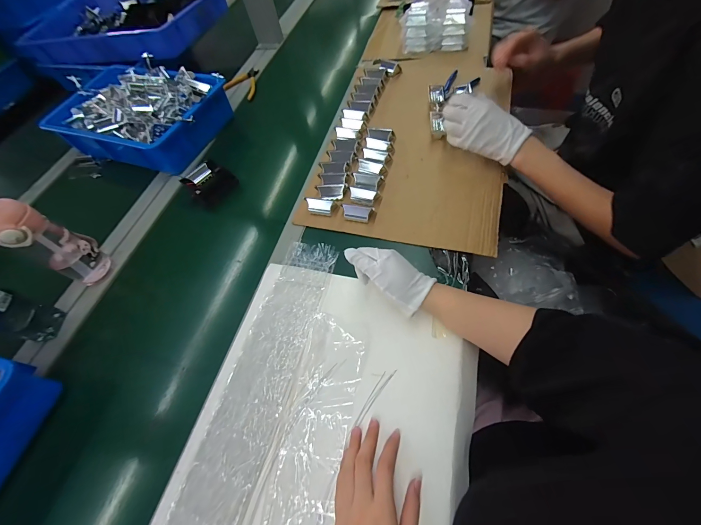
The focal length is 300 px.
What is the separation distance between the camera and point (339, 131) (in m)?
0.676

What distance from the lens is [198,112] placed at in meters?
0.706

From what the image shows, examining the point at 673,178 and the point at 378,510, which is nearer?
the point at 378,510

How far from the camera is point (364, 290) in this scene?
1.602 feet

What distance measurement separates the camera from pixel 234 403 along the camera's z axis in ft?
1.359

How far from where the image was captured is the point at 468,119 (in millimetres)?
528

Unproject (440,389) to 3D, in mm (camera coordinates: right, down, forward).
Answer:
(121, 171, 399)

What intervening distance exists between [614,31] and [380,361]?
2.527 ft

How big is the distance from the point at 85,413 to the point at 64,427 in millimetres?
33

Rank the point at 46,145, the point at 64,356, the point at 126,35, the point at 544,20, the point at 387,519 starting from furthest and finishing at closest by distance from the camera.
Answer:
the point at 46,145
the point at 544,20
the point at 126,35
the point at 64,356
the point at 387,519

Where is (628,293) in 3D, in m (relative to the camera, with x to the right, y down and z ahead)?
(0.556, 0.062, 0.592)

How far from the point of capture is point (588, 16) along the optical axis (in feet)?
3.866

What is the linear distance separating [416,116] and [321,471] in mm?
694

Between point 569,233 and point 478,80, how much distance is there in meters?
0.420

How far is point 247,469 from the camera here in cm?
38.1

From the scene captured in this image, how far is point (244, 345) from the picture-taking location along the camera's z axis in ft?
1.504

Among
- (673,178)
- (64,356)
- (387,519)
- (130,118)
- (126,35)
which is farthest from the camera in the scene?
(126,35)

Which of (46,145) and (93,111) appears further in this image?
(46,145)

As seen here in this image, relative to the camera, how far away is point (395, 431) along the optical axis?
378 millimetres

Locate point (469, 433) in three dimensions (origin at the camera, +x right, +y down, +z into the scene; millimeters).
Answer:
(154, 222, 383)

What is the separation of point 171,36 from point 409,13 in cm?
69.0

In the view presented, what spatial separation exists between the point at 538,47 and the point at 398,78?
0.314m

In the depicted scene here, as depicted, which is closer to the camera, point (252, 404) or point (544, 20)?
point (252, 404)
